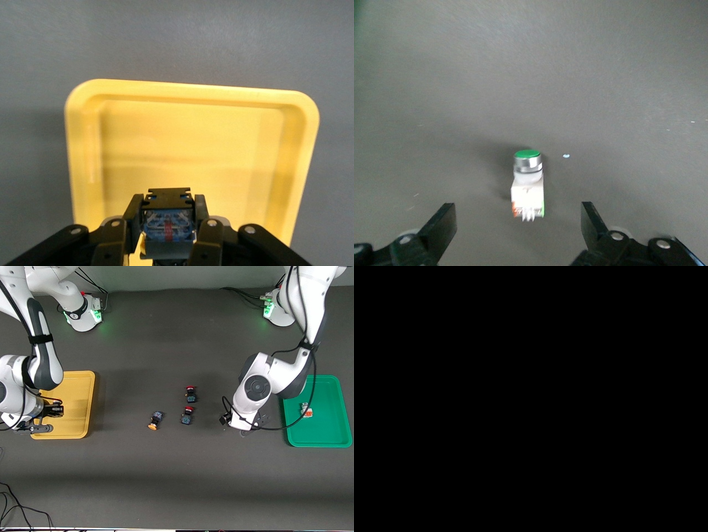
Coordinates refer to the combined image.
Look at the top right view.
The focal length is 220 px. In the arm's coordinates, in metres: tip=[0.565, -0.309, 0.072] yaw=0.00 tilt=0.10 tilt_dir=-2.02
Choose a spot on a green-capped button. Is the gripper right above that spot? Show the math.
Green-capped button: pixel (527, 185)
Going straight down, the gripper lands at: (523, 193)
Error right in the picture ~ 0.004 m
Error up in the picture ~ 0.006 m
Picture right, in the arm's axes = (cos(yaw), sin(yaw)) = (cos(0.00), sin(0.00)) = (1.000, 0.000)
Picture up, in the arm's axes = (-sin(yaw), cos(yaw)) = (0.000, 1.000)
Move = error right * picture right + error up * picture up = 0.004 * (1.000, 0.000) + 0.006 * (0.000, 1.000) = (0.004, 0.006) m
Goal = tip + move = (0.565, -0.309) + (0.004, 0.006) = (0.569, -0.303) m
Length of the move = sqrt(0.004**2 + 0.006**2) = 0.007 m
Lined up (within 0.02 m)? 0.007 < 0.02, so yes
